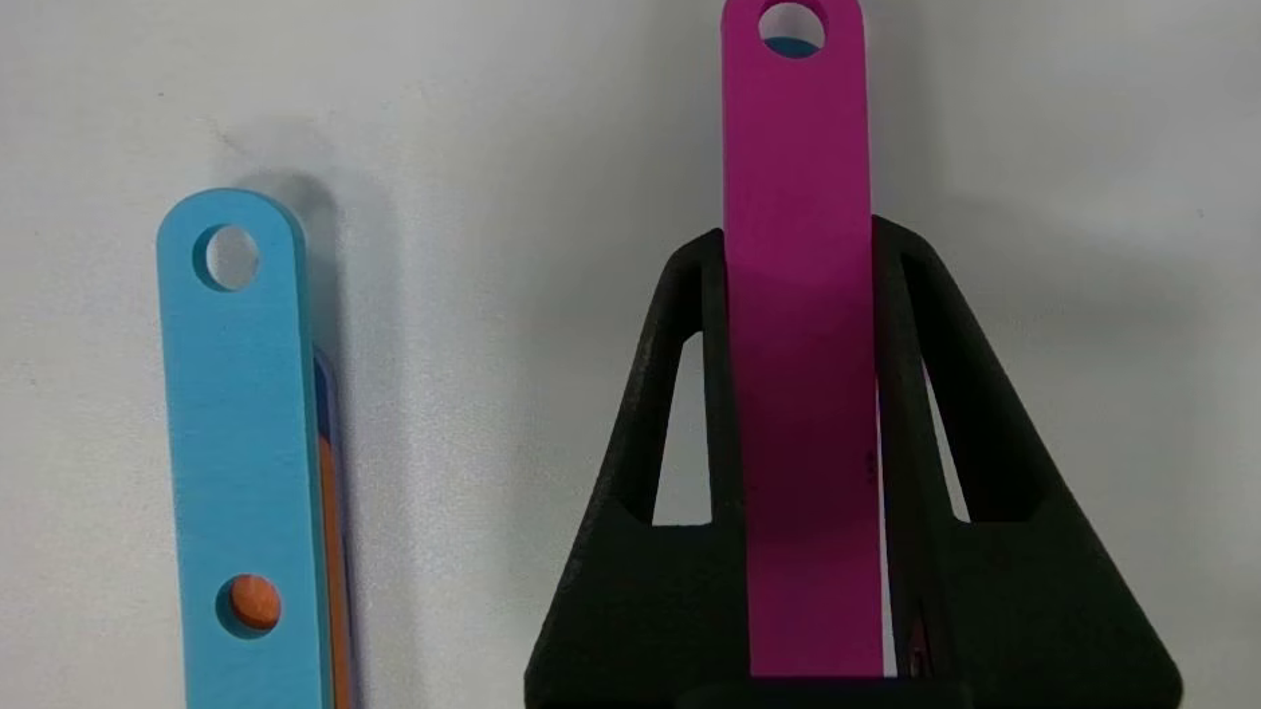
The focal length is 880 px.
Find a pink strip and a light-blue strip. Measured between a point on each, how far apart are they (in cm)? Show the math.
Pink strip: pixel (796, 133), depth ~ 11.9 cm
Light-blue strip: pixel (235, 331), depth ~ 12.3 cm
Offset across the image ~ 8.3 cm
Depth offset = 12.3 - 11.9 = 0.4 cm
Straight-line distance = sqrt(offset across the image**2 + depth offset**2) = sqrt(8.3**2 + 0.4**2) = 8.3 cm
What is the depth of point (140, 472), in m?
0.14
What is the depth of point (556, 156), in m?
0.13
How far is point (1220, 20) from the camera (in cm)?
13.2
